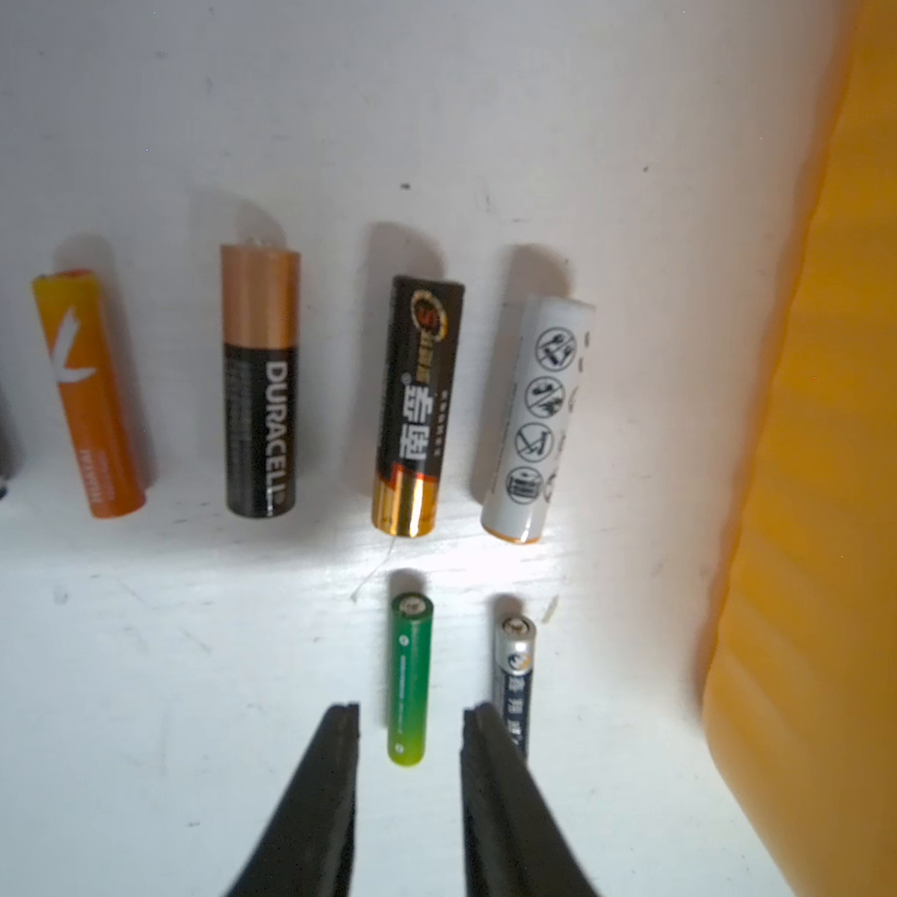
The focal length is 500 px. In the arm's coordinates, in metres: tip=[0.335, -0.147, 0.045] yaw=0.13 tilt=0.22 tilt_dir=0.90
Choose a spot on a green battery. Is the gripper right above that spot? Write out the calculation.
Green battery: at (409, 605)
Going straight down, the gripper lands at: (400, 639)
Gap right in the image ≈ 0.003 m
Gap up in the image ≈ 0.006 m
Image right, in the arm's axes = (cos(yaw), sin(yaw)) = (cos(0.13), sin(0.13)) = (0.992, 0.130)
Image up, in the arm's axes = (-sin(yaw), cos(yaw)) = (-0.130, 0.992)
Move = gap right × image right + gap up × image up = 0.003 × (0.992, 0.130) + 0.006 × (-0.130, 0.992) = (0.002, 0.006) m
Goal = tip + move = (0.335, -0.147) + (0.002, 0.006) = (0.337, -0.141) m
Distance to move = √(0.002² + 0.006²) = 0.006 m
Lined up (within 0.02 m)? 0.006 < 0.02, so yes
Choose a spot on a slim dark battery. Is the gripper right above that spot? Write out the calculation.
Slim dark battery: at (259, 269)
Going straight down, the gripper lands at: (400, 639)
Gap right in the image ≈ -0.023 m
Gap up in the image ≈ 0.078 m
Image right, in the arm's axes = (cos(yaw), sin(yaw)) = (cos(0.13), sin(0.13)) = (0.992, 0.130)
Image up, in the arm's axes = (-sin(yaw), cos(yaw)) = (-0.130, 0.992)
Move = gap right × image right + gap up × image up = -0.023 × (0.992, 0.130) + 0.078 × (-0.130, 0.992) = (-0.033, 0.074) m
Goal = tip + move = (0.335, -0.147) + (-0.033, 0.074) = (0.302, -0.073) m
Distance to move = √((-0.033)² + 0.074²) = 0.081 m
Lined up (within 0.02 m)? 0.081 ≥ 0.02, so no
